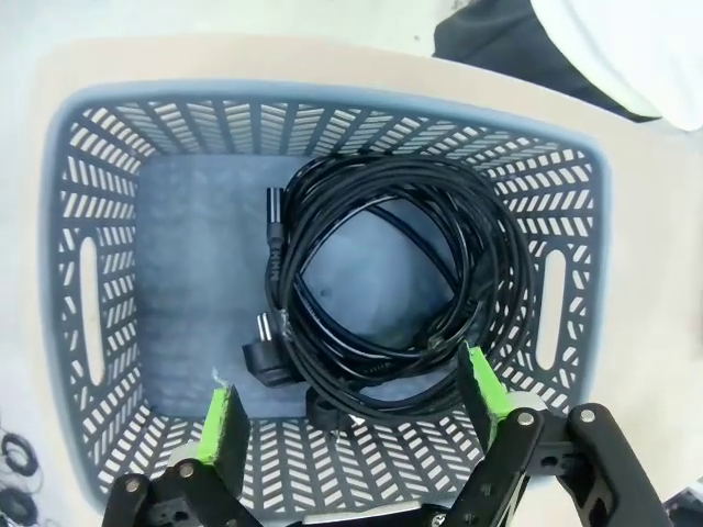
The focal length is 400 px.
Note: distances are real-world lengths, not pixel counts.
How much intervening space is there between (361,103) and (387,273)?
16.0 centimetres

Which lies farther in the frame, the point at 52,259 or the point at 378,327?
the point at 378,327

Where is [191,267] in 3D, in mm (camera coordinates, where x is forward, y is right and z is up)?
(271, -116, 1)

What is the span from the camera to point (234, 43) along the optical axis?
259mm

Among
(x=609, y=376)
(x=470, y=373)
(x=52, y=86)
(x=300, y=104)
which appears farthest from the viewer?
(x=609, y=376)

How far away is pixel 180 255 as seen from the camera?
0.878 feet

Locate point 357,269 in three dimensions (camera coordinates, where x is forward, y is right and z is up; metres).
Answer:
(0.301, 0.003, 0.000)

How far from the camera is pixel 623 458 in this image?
0.240ft

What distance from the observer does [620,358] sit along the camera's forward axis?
0.393 m

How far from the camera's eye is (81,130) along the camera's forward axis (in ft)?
0.489

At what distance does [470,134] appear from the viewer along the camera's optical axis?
206 millimetres

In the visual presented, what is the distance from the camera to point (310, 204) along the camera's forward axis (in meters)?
0.235

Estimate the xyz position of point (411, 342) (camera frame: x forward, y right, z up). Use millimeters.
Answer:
(316, 47, -59)

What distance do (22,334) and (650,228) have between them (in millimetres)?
651

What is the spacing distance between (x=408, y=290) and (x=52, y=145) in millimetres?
262

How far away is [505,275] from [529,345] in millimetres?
55

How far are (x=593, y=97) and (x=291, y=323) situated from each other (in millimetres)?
377

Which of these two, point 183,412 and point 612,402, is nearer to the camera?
point 183,412

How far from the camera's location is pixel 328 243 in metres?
0.293

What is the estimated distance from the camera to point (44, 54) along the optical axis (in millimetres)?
220

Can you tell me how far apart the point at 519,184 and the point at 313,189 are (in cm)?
15.6

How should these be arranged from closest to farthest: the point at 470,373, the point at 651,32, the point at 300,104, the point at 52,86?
the point at 470,373 < the point at 300,104 < the point at 52,86 < the point at 651,32

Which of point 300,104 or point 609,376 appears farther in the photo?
point 609,376
